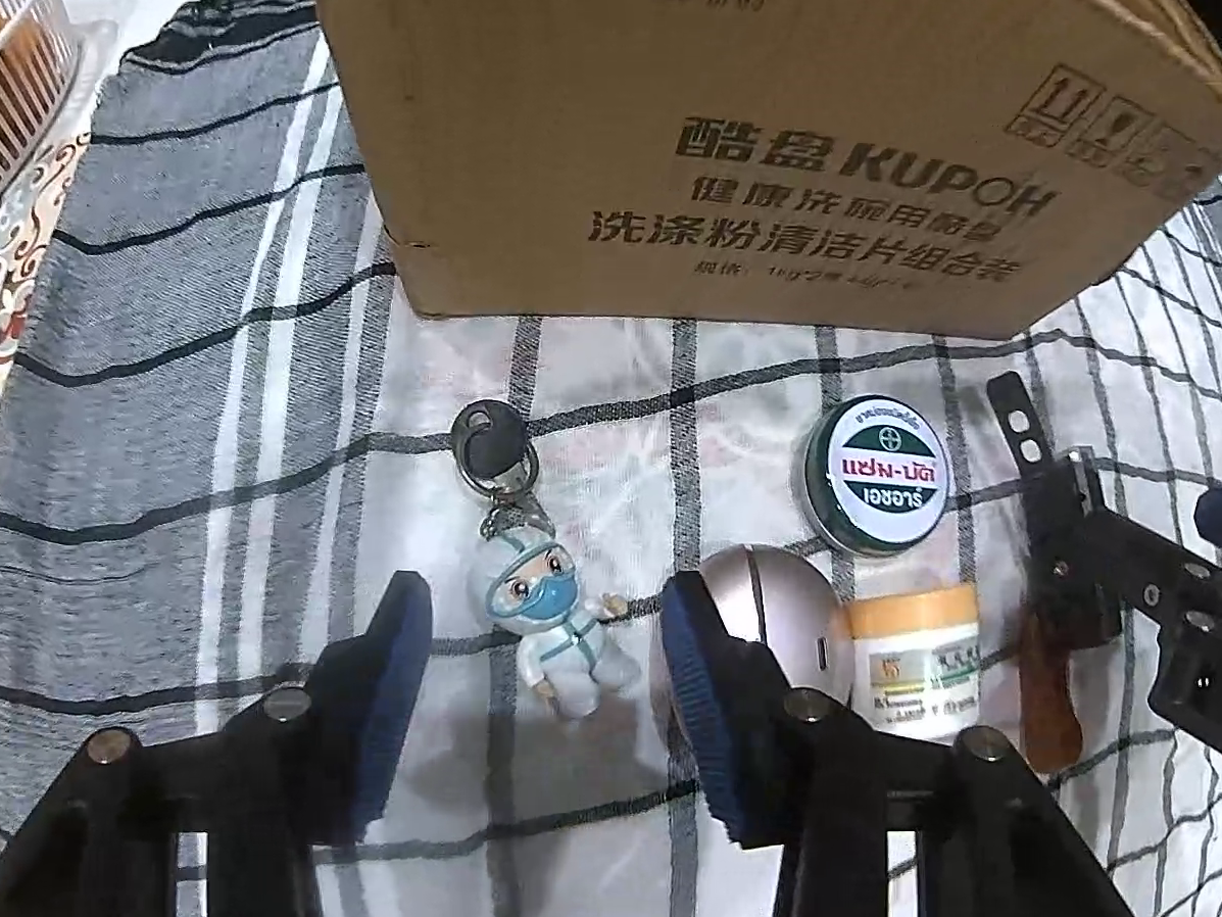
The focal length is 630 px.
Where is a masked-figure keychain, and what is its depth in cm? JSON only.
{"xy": [527, 584], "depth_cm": 14.8}
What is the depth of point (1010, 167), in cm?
10.6
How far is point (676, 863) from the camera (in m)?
0.145
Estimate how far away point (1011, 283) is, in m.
0.155
